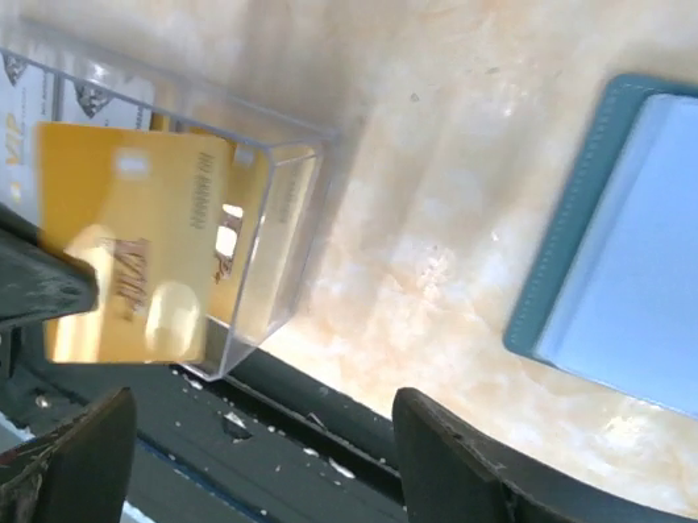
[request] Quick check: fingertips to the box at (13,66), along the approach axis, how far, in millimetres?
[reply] 186 millimetres
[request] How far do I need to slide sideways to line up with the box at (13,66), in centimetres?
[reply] left by 12.2 centimetres
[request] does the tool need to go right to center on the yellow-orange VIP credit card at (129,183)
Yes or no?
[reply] no
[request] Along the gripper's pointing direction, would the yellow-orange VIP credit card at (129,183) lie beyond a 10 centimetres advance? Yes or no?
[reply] no
